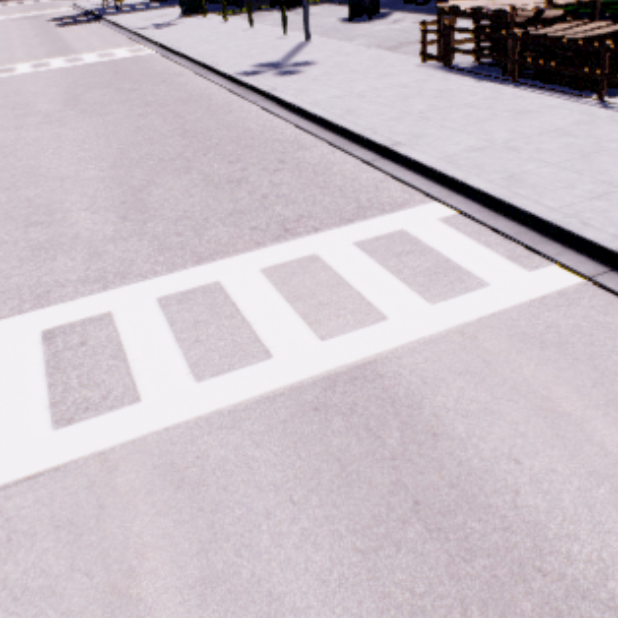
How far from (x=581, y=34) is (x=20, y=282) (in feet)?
41.1

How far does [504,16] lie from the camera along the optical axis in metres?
14.7

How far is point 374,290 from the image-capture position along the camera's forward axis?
775 cm

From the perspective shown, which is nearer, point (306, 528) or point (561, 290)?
point (306, 528)

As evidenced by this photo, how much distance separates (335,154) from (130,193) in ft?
13.2

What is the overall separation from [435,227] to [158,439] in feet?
16.7

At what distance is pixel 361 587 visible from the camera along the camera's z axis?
462 cm

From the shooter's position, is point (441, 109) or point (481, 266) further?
point (441, 109)

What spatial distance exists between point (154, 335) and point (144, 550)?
2.78 metres

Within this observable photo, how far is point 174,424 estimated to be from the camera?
237 inches

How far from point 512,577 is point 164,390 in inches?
135

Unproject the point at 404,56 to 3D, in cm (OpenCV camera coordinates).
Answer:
(297, -795, 1880)

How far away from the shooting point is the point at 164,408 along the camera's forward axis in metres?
6.20

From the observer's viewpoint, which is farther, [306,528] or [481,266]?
[481,266]

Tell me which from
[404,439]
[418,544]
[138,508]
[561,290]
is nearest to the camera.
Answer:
[418,544]

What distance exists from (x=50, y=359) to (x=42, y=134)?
10.3 metres

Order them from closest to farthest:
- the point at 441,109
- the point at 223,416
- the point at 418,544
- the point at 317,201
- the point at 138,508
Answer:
the point at 418,544, the point at 138,508, the point at 223,416, the point at 317,201, the point at 441,109

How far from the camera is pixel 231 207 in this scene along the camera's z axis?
10.2 meters

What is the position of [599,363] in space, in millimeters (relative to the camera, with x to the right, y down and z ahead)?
(2743, 445, 6386)

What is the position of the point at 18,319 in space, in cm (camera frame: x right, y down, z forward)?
(-360, 9, 771)

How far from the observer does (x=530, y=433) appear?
568cm

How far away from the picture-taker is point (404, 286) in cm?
778

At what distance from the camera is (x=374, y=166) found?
11.3 meters
